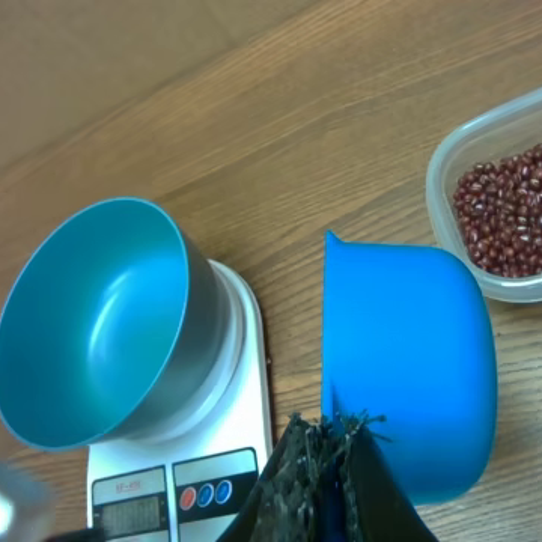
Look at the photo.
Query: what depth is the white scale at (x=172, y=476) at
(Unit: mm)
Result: 337
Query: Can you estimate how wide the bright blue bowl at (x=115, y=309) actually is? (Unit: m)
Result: 0.165
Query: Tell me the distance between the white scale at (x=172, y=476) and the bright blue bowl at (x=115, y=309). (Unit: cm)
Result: 13.7
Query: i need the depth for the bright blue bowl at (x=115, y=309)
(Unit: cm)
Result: 38.7
